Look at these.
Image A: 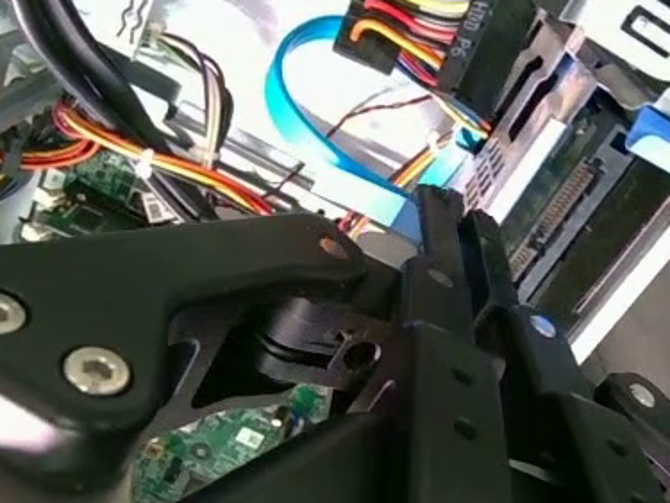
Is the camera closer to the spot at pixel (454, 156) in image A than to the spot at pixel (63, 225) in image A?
Yes
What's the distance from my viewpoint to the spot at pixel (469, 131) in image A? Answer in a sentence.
It's about 22.6 centimetres away.
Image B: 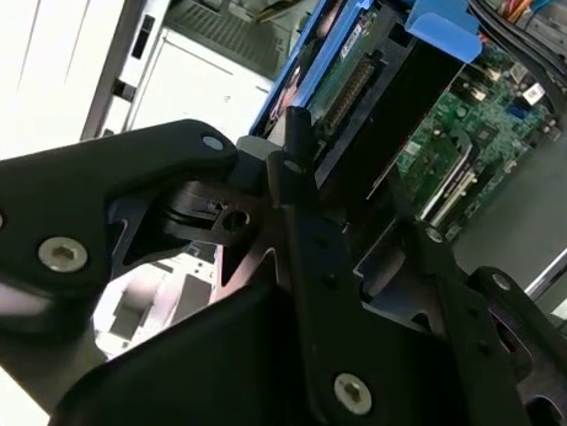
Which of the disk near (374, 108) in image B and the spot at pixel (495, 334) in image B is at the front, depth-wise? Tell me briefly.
Closer: the spot at pixel (495, 334) in image B
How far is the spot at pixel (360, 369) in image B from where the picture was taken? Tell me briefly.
Maybe 7.1 centimetres.
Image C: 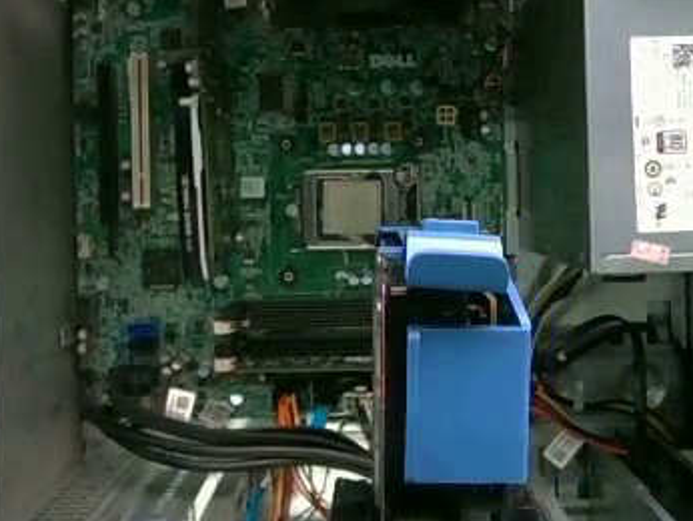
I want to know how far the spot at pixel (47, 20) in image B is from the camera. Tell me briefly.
43.5 centimetres from the camera.
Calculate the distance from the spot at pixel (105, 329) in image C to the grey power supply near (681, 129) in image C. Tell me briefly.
Roughly 32.2 centimetres in a straight line.
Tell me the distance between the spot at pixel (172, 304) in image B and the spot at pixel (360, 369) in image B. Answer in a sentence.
They're about 55.4 centimetres apart.
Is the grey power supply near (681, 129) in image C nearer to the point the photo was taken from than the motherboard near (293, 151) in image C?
Yes
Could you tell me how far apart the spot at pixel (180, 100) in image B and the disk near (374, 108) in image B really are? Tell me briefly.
Around 20.1 centimetres, point to point.
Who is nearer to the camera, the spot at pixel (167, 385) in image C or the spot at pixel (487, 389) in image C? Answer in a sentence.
The spot at pixel (487, 389) in image C is in front.
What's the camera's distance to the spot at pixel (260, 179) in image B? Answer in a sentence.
I'd say 11.5 centimetres.
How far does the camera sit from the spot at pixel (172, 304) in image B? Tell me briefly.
About 59.8 centimetres from the camera.
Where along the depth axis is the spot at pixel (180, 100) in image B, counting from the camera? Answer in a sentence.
That's 30.5 centimetres.
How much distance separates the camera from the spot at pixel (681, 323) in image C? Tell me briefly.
Approximately 45.9 centimetres.
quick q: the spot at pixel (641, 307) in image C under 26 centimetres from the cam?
No
